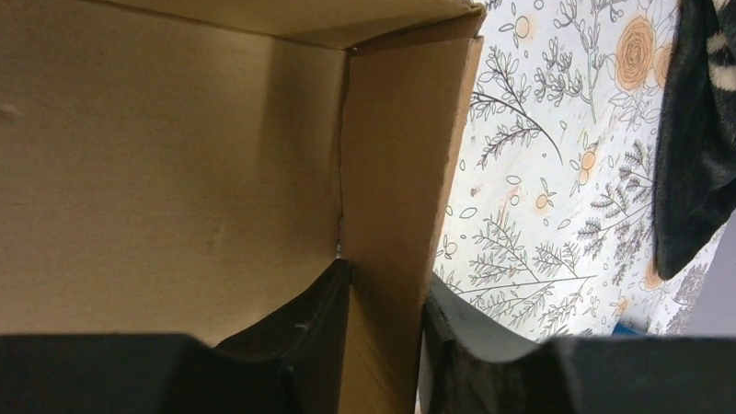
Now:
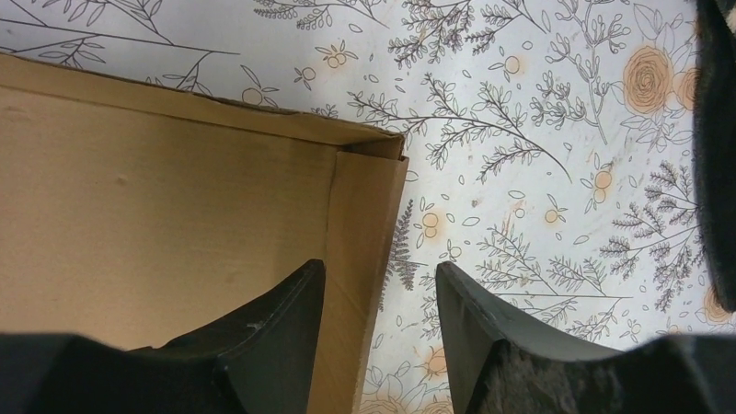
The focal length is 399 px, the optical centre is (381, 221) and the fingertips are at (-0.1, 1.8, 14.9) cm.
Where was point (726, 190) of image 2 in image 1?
[679, 169]
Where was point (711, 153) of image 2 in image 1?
[675, 133]
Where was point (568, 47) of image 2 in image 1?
[575, 10]
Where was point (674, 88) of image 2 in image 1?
[654, 64]
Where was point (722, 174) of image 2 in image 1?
[679, 153]
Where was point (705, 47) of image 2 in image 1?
[684, 22]
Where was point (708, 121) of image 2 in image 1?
[677, 101]
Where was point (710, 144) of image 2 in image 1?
[676, 125]
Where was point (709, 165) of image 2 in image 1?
[673, 144]
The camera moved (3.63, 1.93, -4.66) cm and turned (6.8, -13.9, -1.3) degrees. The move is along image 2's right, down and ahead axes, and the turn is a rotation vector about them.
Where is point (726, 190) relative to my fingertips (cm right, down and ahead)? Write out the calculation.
In image 1: (679, 169)
Lens distortion: small
With the camera's turn undone = (679, 169) rotated by (-6.8, 13.9, 1.3) degrees = (865, 219)
Parallax in x = 865 − 726 = 139 px
Pixels from centre = 865 − 381 = 484 px
Depth = (focal length × move right − pixels from centre × move ahead) / parallax = (399 × 3.63 − 484 × (-4.66)) / 139 = (1448.37 − (-2255.44)) / 139 = 3703.81 / 139 = 26.6 cm
Right of the camera ≈ 23.3 cm
Down from the camera ≈ -2.1 cm
From the fingertips = (right, down, depth) − fingertips = (23.3, -2.1, 26.6) − (-0.1, 1.8, 14.9) = (23.4, -3.9, 11.7) cm
Between the fingers? no
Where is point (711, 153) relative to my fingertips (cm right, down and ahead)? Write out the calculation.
In image 1: (675, 133)
Lens distortion: small
With the camera's turn undone = (675, 133) rotated by (-6.8, 13.9, 1.3) degrees = (854, 175)
Parallax in x = 854 − 711 = 143 px
Pixels from centre = 854 − 381 = 473 px
Depth = (focal length × move right − pixels from centre × move ahead) / parallax = (399 × 3.63 − 473 × (-4.66)) / 143 = (1448.37 − (-2204.18)) / 143 = 3652.55 / 143 = 25.5 cm
Right of the camera ≈ 21.4 cm
Down from the camera ≈ -4.4 cm
From the fingertips = (right, down, depth) − fingertips = (21.4, -4.4, 25.5) − (-0.1, 1.8, 14.9) = (21.5, -6.2, 10.6) cm
Between the fingers? no
